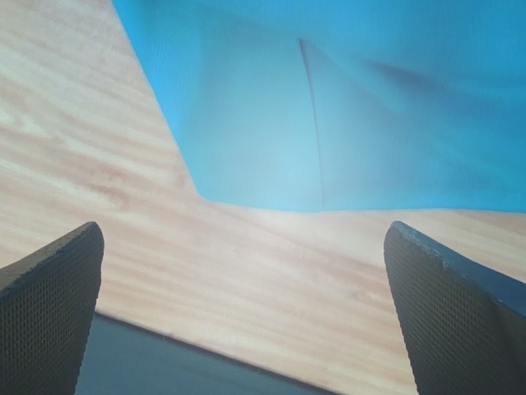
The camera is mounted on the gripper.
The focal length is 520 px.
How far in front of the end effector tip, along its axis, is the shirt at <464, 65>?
31 millimeters
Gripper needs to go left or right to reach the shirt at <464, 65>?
right
